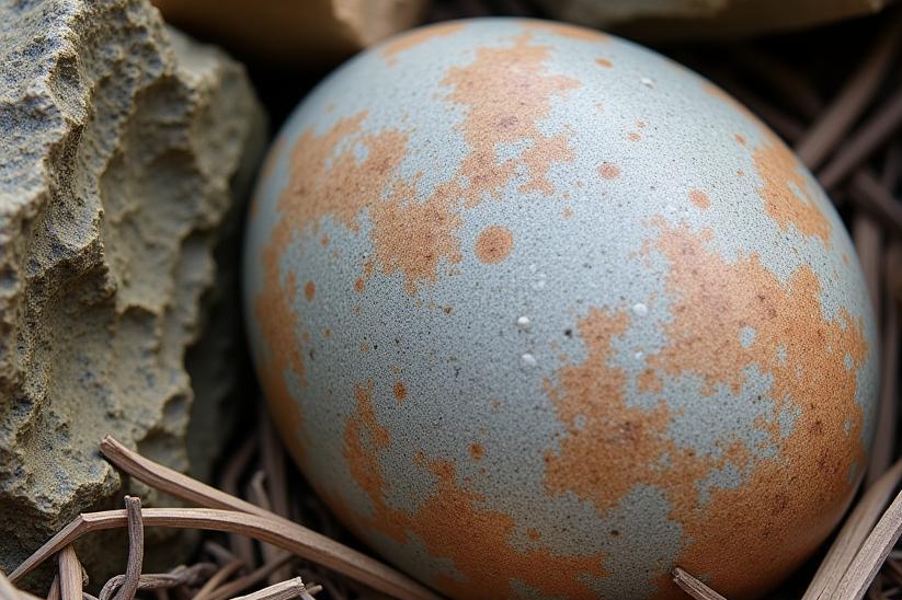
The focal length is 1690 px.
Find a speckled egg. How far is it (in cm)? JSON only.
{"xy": [559, 320], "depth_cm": 12.3}
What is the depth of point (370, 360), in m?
0.128
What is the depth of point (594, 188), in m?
0.126
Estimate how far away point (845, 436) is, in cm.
13.3
